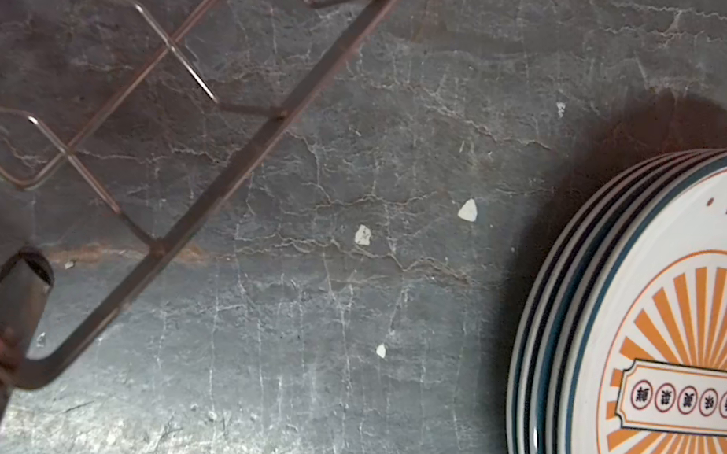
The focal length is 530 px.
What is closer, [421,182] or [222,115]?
[222,115]

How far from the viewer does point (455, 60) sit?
220mm

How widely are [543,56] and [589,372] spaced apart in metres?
0.117

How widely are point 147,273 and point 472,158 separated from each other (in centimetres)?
13.5

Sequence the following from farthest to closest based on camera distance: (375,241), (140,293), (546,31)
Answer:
1. (546,31)
2. (375,241)
3. (140,293)

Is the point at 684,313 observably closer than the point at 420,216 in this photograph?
No

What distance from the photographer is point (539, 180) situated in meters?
0.248

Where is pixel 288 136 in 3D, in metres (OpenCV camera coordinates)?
(-0.028, -0.030, 0.187)

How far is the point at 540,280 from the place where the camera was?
0.744ft

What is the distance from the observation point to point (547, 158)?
0.818ft

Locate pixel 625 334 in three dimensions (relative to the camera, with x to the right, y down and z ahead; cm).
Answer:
(9.5, 3.8, 23.8)

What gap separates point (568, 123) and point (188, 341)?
0.180 metres

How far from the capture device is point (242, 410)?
0.622 feet

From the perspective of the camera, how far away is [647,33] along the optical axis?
0.271 meters

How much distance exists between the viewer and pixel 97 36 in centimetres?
14.9

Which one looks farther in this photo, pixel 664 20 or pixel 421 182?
pixel 664 20

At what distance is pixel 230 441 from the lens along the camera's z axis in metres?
0.189

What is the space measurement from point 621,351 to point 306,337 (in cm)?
12.3

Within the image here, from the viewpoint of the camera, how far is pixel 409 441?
229mm

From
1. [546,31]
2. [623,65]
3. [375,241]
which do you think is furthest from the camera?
[623,65]

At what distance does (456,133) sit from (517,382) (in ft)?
0.300

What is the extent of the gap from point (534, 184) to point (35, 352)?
203 mm

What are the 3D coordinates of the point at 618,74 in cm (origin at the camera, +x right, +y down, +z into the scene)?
(10.5, -6.3, 26.4)
